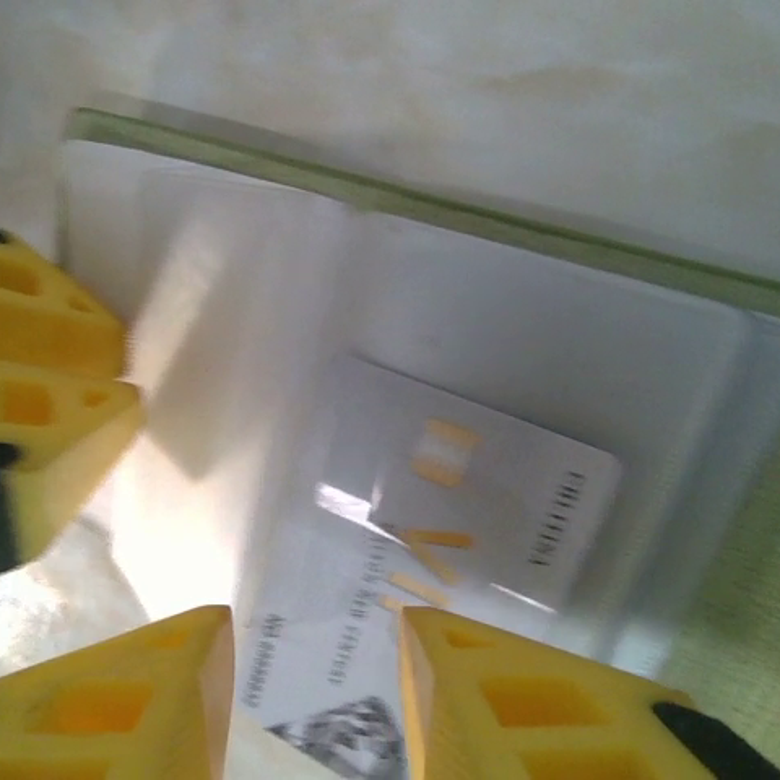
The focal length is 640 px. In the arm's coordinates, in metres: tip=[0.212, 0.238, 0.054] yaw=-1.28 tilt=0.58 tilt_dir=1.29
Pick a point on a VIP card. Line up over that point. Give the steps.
VIP card: pixel (476, 520)
Spot straight below the gripper: (400, 557)
Error right in the picture ≈ 0.014 m
Error up in the picture ≈ 0.009 m
Picture right, in the arm's axes = (cos(yaw), sin(yaw)) = (cos(-1.28), sin(-1.28)) = (0.287, -0.958)
Picture up, in the arm's axes = (-sin(yaw), cos(yaw)) = (0.958, 0.287)
Move = error right × picture right + error up × picture up = 0.014 × (0.287, -0.958) + 0.009 × (0.958, 0.287) = (0.013, -0.011) m
New position = tip + move = (0.212, 0.238) + (0.013, -0.011) = (0.225, 0.227) m
Distance to move = √(0.013² + (-0.011)²) = 0.017 m
Lined up already (within 0.02 m)? 0.017 < 0.02, so yes
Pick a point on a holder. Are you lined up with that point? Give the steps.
Holder: pixel (769, 602)
Spot straight below the gripper: (400, 557)
Error right in the picture ≈ 0.060 m
Error up in the picture ≈ 0.001 m
Picture right, in the arm's axes = (cos(yaw), sin(yaw)) = (cos(-1.28), sin(-1.28)) = (0.287, -0.958)
Picture up, in the arm's axes = (-sin(yaw), cos(yaw)) = (0.958, 0.287)
Move = error right × picture right + error up × picture up = 0.060 × (0.287, -0.958) + 0.001 × (0.958, 0.287) = (0.018, -0.057) m
New position = tip + move = (0.212, 0.238) + (0.018, -0.057) = (0.230, 0.181) m
Distance to move = √(0.018² + (-0.057)²) = 0.060 m
Lined up (within 0.02 m)? 0.060 ≥ 0.02, so no
